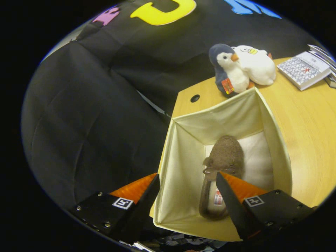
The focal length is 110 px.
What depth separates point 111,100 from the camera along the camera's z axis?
0.66 meters

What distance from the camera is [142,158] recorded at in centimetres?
75.1

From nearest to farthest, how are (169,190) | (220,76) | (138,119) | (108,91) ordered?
(169,190) → (220,76) → (108,91) → (138,119)

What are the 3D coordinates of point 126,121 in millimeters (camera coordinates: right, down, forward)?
(-277, -32, 717)

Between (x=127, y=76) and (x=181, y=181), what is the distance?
80.7cm

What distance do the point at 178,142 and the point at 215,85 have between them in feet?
1.36

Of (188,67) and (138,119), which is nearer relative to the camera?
(188,67)

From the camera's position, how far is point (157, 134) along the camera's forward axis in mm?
868

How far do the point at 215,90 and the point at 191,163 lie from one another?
0.40 meters

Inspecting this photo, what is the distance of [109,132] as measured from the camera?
24.94 inches

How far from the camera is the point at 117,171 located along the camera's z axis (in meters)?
0.61

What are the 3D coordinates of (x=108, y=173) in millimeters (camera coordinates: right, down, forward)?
(-366, 308, 567)

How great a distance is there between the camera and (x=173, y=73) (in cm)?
63.7

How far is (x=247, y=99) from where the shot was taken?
0.532 feet

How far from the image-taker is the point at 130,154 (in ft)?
2.28

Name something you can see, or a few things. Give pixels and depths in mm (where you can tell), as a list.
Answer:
- wooden table [311, 139]
- cream fabric storage box [185, 150]: 266 mm
- white plush toy [257, 65]: 233 mm
- brown suede shoe [223, 157]
- plush penguin [229, 71]: 291 mm

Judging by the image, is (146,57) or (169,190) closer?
(169,190)

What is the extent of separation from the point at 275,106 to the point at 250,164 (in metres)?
0.22
